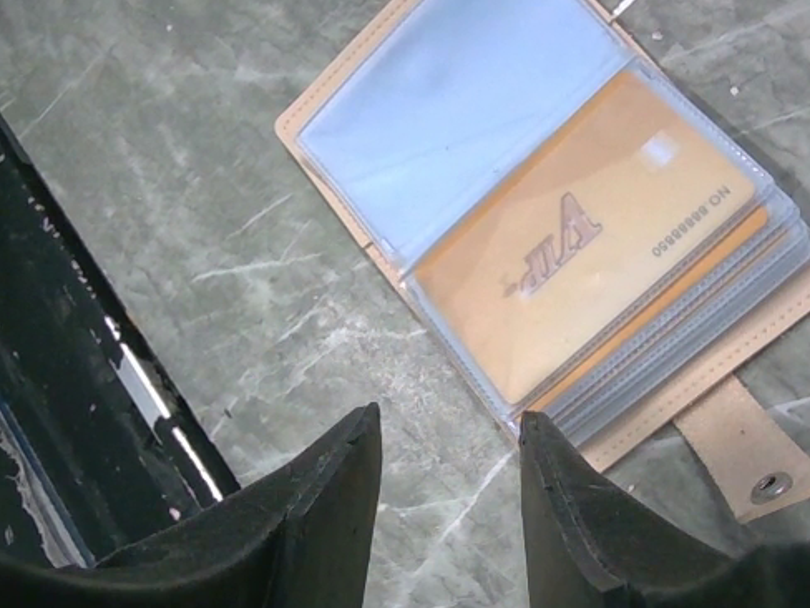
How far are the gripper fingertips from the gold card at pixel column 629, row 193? About 87 mm.
